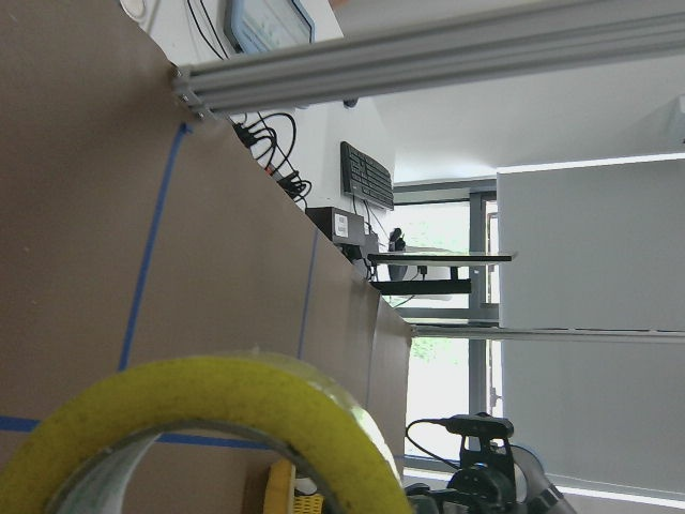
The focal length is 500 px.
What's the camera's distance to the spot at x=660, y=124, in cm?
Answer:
The depth is 244.0 cm.
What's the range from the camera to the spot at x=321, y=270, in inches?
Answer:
Somewhere near 38.2 in.
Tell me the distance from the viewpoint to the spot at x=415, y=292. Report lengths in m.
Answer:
I'd say 1.388 m.
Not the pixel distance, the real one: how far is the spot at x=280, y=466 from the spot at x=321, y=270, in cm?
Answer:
37.4 cm or so.
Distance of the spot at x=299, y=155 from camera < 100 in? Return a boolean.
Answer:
True
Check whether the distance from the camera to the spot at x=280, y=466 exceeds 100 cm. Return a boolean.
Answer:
False
